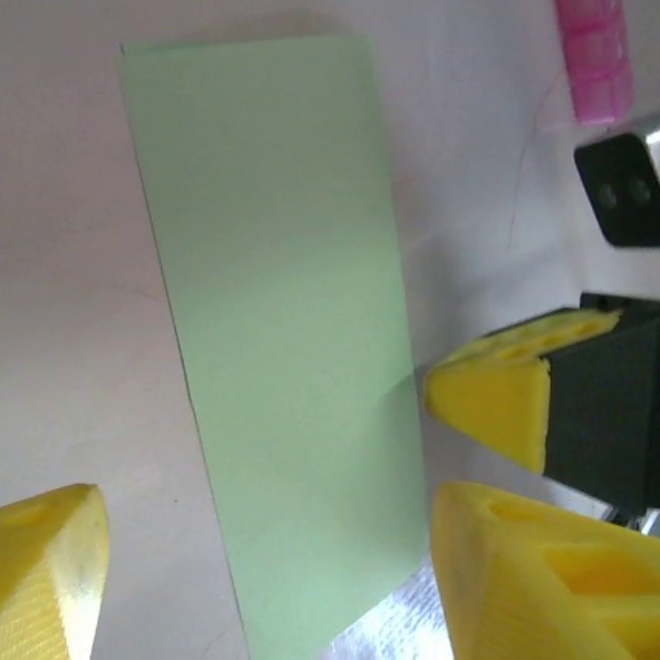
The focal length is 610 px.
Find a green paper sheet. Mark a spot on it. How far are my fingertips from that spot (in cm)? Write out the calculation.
Where the fingertips would meet: at (269, 514), depth: about 9.4 cm
Green paper sheet: at (263, 153), depth: about 18.6 cm
Ahead = object depth - fingertip depth = 18.6 - 9.4 = 9.2 cm
Right of the fingertips: about 0.0 cm
Down from the fingertips: about -7.6 cm
Total distance = sqrt(ahead^2 + right^2 + down^2) = sqrt(9.2^2 + 0.0^2 + (-7.6)^2) = 11.9 cm
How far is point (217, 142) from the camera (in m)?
0.174
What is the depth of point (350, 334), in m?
0.219
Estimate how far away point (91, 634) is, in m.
0.088
